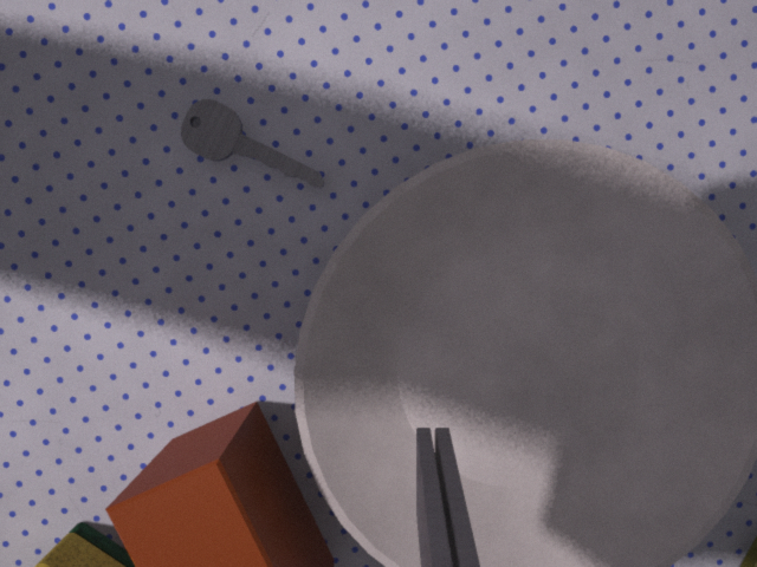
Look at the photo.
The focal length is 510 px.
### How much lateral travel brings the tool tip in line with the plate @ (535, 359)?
Right by 4.5 cm.

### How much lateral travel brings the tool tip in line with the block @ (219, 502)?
Left by 5.6 cm.

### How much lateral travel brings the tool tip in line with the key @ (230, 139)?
Left by 6.5 cm.

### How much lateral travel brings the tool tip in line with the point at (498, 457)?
Right by 3.2 cm.

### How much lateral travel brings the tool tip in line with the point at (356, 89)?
Left by 2.1 cm.

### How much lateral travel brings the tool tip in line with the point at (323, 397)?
Left by 3.1 cm.

